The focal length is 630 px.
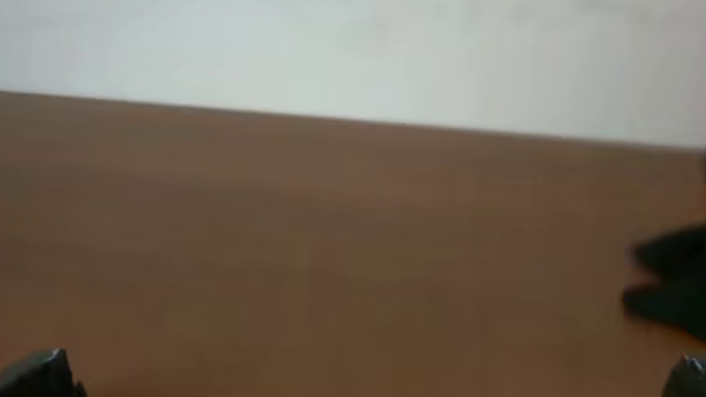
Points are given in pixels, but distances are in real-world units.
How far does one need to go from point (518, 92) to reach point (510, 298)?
0.864ft

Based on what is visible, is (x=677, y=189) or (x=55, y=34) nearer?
(x=677, y=189)

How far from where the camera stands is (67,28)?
0.641m

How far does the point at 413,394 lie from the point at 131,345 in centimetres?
15.8

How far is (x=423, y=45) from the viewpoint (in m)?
0.589

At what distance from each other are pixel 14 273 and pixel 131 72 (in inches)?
11.81

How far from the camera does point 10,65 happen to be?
67.5cm

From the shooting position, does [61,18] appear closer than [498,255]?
No

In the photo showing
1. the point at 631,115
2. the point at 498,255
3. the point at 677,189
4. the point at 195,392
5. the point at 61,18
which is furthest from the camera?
the point at 61,18

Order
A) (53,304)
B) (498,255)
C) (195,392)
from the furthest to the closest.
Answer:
1. (498,255)
2. (53,304)
3. (195,392)

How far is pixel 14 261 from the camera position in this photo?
42.5 centimetres

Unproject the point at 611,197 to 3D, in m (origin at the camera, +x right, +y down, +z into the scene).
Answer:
(0.212, -0.001, 0.513)

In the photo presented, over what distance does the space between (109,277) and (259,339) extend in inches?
4.57

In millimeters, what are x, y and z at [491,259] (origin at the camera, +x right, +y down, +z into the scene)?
(95, 42, 436)

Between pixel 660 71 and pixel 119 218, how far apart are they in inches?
18.99

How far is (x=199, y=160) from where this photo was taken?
1.811 ft

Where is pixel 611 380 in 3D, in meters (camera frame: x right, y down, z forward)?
(0.140, 0.098, 0.344)

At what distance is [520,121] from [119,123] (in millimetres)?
390

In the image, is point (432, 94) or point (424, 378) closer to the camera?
point (424, 378)

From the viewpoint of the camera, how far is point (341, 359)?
354 millimetres

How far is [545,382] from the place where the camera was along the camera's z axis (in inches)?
13.50

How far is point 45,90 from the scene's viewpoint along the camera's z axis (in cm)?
68.3

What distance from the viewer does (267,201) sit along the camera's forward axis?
496 mm
